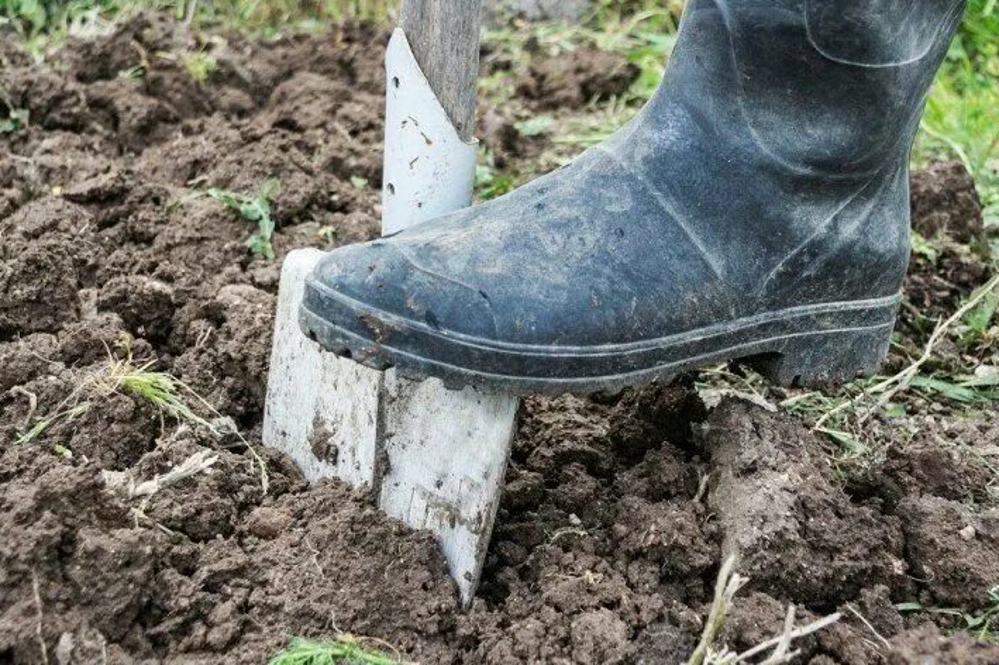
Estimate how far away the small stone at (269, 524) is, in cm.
151.1
